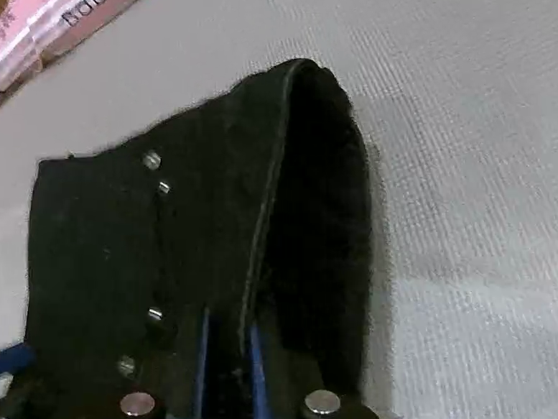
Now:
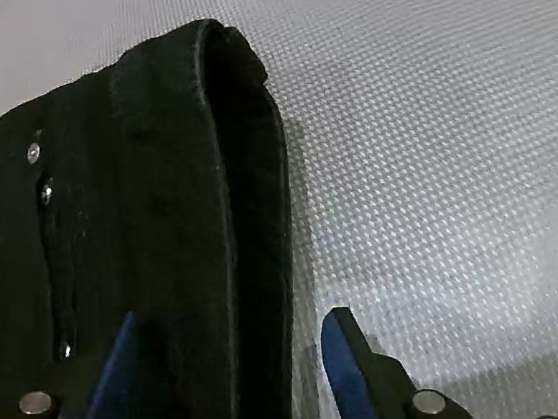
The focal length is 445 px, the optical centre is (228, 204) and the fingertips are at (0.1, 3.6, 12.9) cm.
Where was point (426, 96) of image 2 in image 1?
[490, 129]
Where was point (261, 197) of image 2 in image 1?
[351, 210]
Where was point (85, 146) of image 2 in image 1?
[198, 165]
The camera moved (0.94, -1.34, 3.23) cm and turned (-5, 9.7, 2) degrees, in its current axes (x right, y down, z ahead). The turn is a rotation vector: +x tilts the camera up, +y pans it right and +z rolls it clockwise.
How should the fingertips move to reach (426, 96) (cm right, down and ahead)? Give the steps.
Match in image 1: (490, 129)
Lens distortion: too large to triangulate
Estimated depth: about 16.2 cm
Right of the camera: about 7.9 cm
Down from the camera: about -4.3 cm
Offset = (right, down, depth) - fingertips = (7.9, -4.3, 16.2) - (0.1, 3.6, 12.9) = (7.8, -7.9, 3.3) cm
Between the fingers? no
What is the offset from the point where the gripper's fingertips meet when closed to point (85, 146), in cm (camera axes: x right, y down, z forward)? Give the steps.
Match in image 1: (198, 165)
Lens distortion: too large to triangulate
Estimated depth: about 15.9 cm
Right of the camera: about -5.4 cm
Down from the camera: about -2.2 cm
Offset = (right, down, depth) - fingertips = (-5.4, -2.2, 15.9) - (0.1, 3.6, 12.9) = (-5.5, -5.8, 3.0) cm
Between the fingers? no
